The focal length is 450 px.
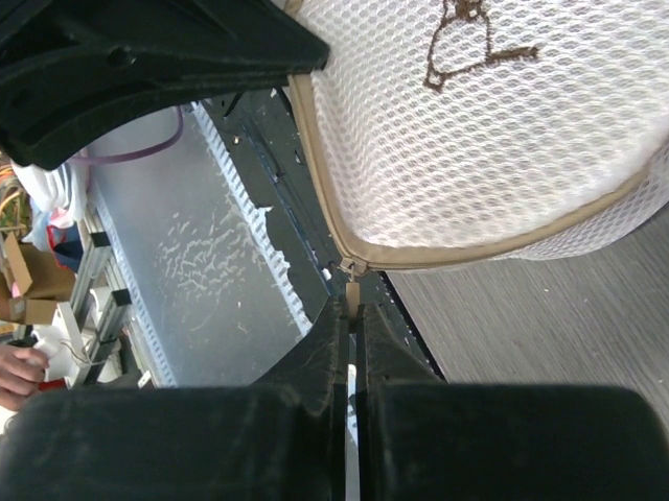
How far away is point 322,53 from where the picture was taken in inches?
7.17

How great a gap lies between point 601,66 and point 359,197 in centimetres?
8.3

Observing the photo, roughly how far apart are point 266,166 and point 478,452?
443mm

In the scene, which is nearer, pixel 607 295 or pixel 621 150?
pixel 621 150

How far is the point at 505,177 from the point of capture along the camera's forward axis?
132mm

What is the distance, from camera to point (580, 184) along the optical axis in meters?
0.121

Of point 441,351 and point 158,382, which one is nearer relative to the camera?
point 441,351

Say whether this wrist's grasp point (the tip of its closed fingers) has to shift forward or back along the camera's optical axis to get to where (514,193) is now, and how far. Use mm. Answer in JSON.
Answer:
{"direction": "back", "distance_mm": 18}

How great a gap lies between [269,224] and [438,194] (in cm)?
33.6

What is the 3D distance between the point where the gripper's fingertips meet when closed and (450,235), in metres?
0.040

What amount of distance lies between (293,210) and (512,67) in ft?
1.059

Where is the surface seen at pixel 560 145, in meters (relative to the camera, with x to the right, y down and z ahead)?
(0.064, -0.030, 0.123)

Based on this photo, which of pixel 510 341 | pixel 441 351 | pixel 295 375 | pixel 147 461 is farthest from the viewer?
pixel 441 351

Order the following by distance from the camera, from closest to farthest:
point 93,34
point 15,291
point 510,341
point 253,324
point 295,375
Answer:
point 295,375, point 93,34, point 510,341, point 253,324, point 15,291

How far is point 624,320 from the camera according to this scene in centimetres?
24.2

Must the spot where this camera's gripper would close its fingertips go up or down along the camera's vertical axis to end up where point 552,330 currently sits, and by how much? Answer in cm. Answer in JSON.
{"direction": "down", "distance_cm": 3.0}

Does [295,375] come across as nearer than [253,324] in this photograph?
Yes

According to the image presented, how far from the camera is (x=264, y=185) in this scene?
1.504ft

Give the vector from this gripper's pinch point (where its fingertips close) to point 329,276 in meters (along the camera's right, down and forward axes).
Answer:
(-0.010, 0.003, 0.263)

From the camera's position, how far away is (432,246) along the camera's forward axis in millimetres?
144

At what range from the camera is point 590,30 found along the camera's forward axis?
0.116 meters

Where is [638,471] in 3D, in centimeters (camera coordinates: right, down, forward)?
(2.1, 1.5, 3.0)

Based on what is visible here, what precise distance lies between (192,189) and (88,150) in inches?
14.37

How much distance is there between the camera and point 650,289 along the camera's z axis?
23.0 cm

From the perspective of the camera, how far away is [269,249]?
0.471 m

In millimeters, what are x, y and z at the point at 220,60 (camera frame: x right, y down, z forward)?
(-42, -71, 172)

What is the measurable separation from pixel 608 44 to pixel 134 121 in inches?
26.23
